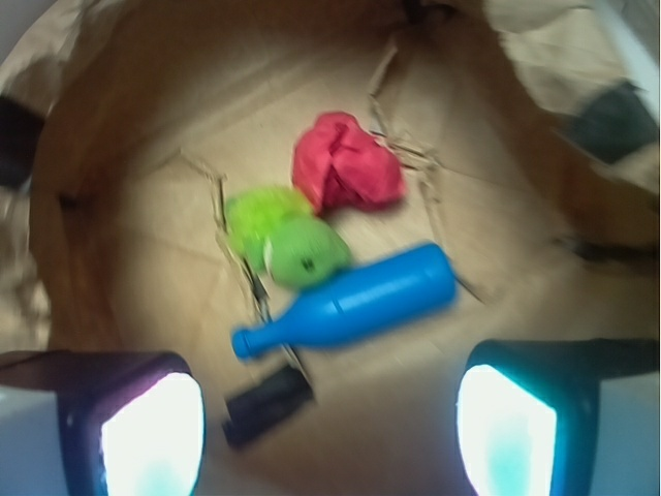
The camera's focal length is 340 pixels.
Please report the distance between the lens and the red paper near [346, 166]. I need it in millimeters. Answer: 151
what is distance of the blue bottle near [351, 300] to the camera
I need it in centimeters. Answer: 15.4
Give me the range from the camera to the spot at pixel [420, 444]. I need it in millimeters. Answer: 162
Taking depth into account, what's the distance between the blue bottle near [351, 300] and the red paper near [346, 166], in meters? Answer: 0.059
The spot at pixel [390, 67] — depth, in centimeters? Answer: 18.4
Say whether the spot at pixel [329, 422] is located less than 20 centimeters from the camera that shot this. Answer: Yes
